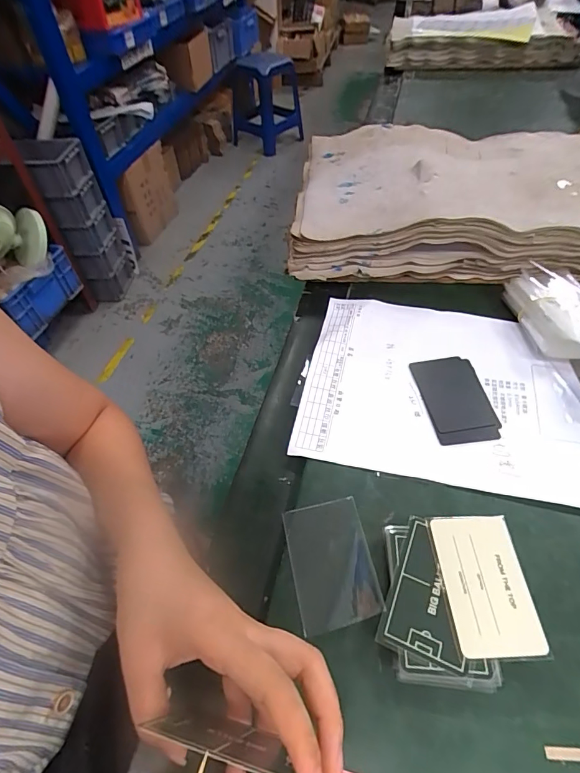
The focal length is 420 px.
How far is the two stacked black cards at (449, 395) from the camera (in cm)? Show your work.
Edges: (441, 358), (476, 443)
Actual span: about 8.6 cm
Span in the image = sqrt((476 - 441)^2 + (443 - 358)^2) = 92 px
Distance from the camera = focal length * actual span / span in the image = 420 * 8.6 / 92 = 39.3 cm
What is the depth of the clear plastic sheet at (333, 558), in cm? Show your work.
Edges: (316, 505), (346, 627)
Actual span: about 9.1 cm
Span in the image = sqrt((346 - 316)^2 + (627 - 505)^2) = 126 px
Distance from the camera = focal length * actual span / span in the image = 420 * 9.1 / 126 = 30.3 cm
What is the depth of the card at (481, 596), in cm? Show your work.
Edges: (470, 516), (507, 659)
Actual span: about 9.8 cm
Span in the image = sqrt((507 - 470)^2 + (659 - 516)^2) = 148 px
Distance from the camera = focal length * actual span / span in the image = 420 * 9.8 / 148 = 27.8 cm
